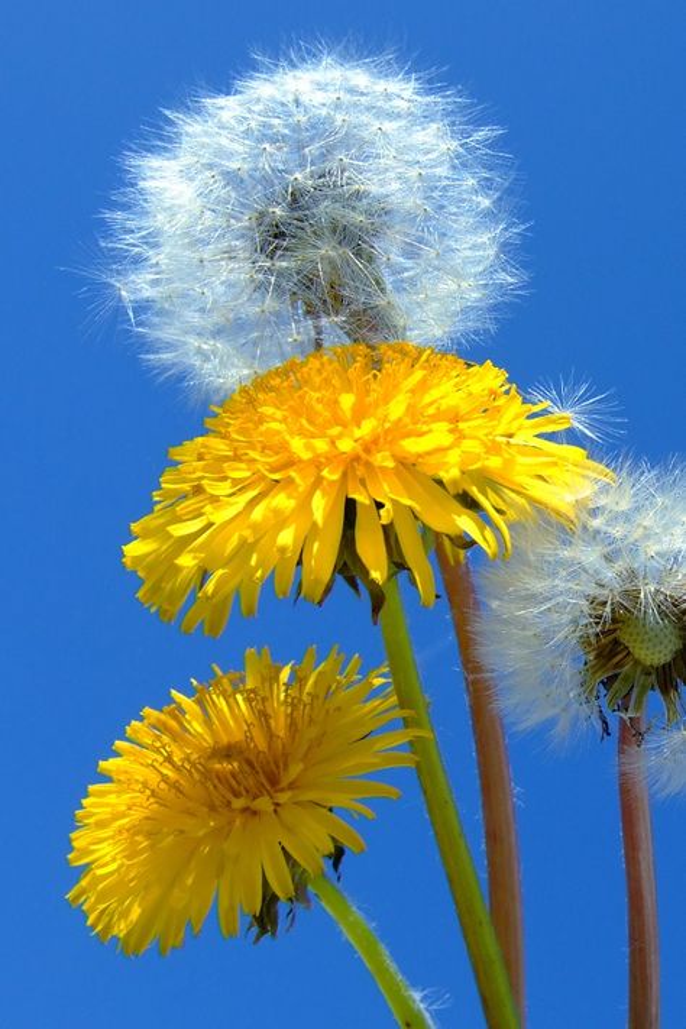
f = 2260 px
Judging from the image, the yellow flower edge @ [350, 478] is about 1.7 inches long.
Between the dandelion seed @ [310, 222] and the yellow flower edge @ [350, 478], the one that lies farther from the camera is the dandelion seed.
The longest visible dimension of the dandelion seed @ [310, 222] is 1.9 inches.
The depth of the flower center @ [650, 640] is 9.0 inches.
